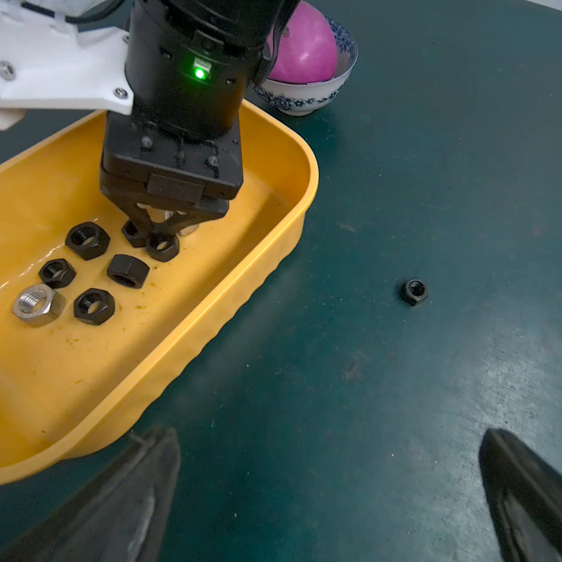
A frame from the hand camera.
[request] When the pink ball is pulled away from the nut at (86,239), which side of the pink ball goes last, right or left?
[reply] left
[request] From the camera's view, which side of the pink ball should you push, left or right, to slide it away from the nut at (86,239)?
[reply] left
